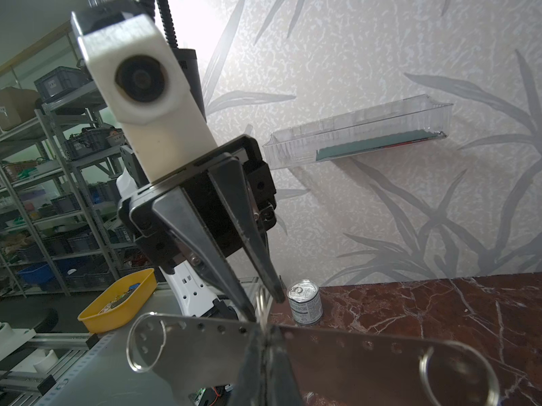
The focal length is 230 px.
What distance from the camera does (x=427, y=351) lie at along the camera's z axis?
92mm

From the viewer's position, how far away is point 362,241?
645mm

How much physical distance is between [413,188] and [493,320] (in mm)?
281

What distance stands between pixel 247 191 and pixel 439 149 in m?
0.585

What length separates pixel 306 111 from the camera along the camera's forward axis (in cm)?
58.1

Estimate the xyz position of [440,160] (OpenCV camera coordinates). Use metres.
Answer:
(0.392, -0.091, 0.548)

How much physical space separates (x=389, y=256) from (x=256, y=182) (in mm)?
597

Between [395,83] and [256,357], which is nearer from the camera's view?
[256,357]

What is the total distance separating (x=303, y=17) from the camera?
0.522 meters

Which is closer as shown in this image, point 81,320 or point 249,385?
point 249,385

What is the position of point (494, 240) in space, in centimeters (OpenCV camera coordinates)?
(53.4, 8.4, 56.9)

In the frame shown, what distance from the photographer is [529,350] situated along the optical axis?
0.378 metres

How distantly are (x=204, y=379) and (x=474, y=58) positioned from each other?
26.72 inches

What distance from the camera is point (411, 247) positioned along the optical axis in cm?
61.9

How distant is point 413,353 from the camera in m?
0.094

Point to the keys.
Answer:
[192,347]

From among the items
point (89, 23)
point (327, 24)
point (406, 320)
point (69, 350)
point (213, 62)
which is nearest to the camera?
point (89, 23)

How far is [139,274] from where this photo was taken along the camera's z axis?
2.848 feet
